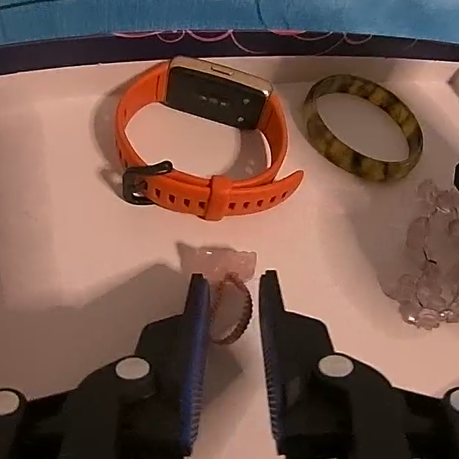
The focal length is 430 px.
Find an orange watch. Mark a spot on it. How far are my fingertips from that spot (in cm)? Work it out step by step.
Where the fingertips would meet: at (231, 288), depth ~ 13.1 cm
Orange watch: at (199, 87), depth ~ 16.8 cm
Ahead = object depth - fingertip depth = 16.8 - 13.1 = 3.7 cm
Right of the fingertips ~ -1.3 cm
Down from the fingertips ~ -7.0 cm
Straight-line distance = sqrt(ahead**2 + right**2 + down**2) = sqrt(3.7**2 + (-1.3)**2 + (-7.0)**2) = 8.0 cm
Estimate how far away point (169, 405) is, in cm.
6.8
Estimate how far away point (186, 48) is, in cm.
17.3
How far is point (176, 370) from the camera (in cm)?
7.7
